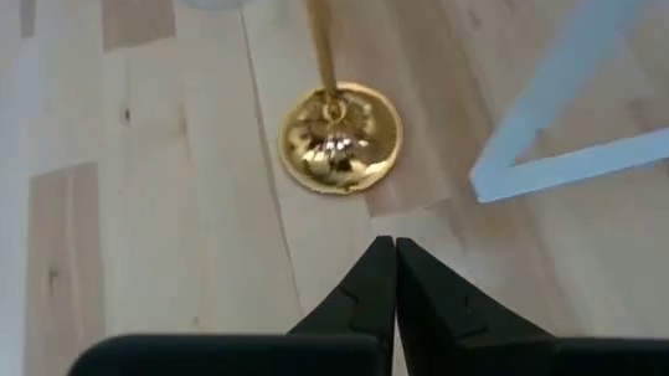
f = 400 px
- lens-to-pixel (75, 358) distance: 19.7 centimetres
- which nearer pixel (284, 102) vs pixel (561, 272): pixel (561, 272)
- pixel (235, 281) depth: 20.2 centimetres
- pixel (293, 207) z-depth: 21.3 centimetres
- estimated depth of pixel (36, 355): 20.0 centimetres
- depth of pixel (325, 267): 20.0 centimetres
